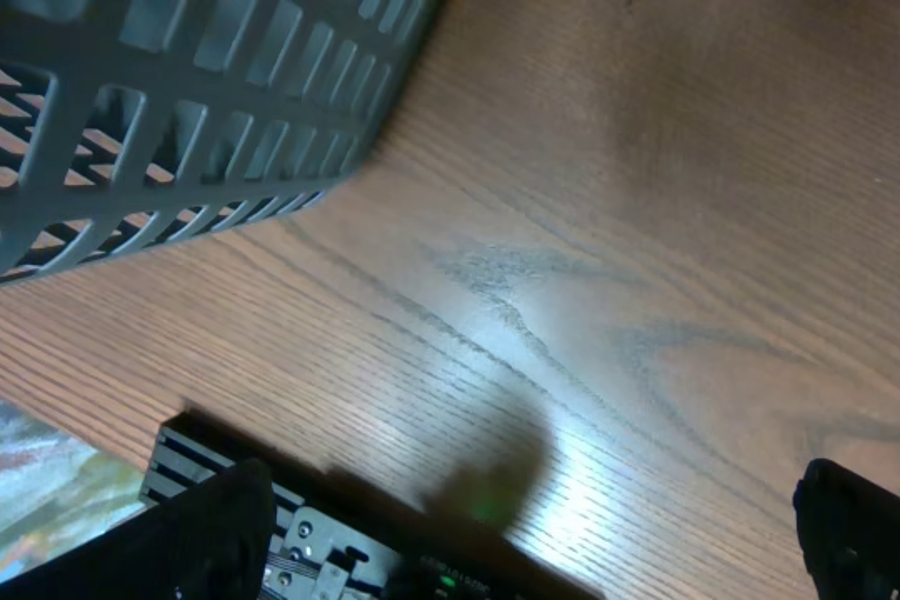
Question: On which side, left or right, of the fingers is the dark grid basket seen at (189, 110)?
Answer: left

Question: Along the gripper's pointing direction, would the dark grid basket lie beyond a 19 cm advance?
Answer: no

